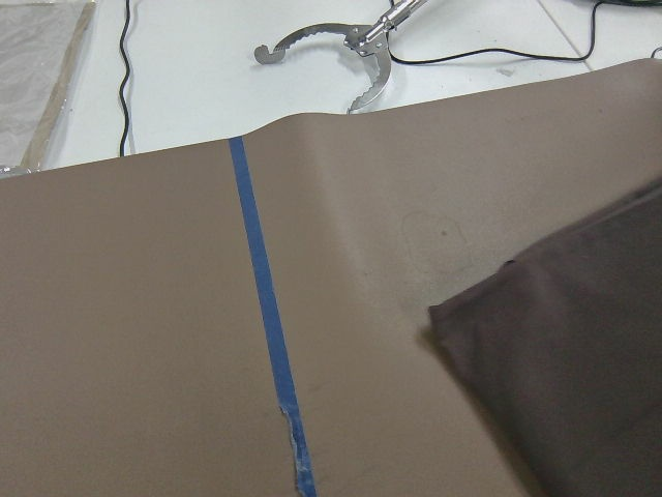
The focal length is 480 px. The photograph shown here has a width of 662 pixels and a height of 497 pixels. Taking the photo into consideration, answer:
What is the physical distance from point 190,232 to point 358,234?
11.0 cm

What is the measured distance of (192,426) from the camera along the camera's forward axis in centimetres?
25.7

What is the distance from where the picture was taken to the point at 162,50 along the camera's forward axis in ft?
1.857

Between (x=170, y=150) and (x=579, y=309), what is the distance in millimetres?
295

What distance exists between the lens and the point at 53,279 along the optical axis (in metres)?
0.300

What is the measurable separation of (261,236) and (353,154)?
3.67 inches

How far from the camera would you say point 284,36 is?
0.578 meters

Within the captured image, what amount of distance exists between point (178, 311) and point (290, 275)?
0.230 ft

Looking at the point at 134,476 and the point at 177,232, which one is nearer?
the point at 134,476

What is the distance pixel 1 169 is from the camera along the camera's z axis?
0.457m

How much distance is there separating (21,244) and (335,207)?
8.14 inches

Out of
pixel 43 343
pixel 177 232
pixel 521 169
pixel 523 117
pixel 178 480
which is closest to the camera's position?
pixel 178 480

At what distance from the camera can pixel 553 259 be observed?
12.07 inches

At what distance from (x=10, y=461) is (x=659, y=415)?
1.130 ft

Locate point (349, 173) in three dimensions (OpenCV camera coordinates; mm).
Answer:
(12, -55, 341)

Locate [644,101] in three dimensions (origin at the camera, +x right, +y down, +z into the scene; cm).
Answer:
(24.7, -11.7, 37.7)

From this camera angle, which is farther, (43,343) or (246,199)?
(246,199)

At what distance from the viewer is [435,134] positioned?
1.181ft

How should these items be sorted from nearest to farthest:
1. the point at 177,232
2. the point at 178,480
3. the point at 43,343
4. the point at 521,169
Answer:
the point at 178,480
the point at 43,343
the point at 177,232
the point at 521,169

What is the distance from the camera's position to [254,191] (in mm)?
333

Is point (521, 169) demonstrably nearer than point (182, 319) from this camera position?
No

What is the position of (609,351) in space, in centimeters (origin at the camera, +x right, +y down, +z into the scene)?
(16.0, 5.8, 27.7)

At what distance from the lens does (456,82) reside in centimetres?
54.5
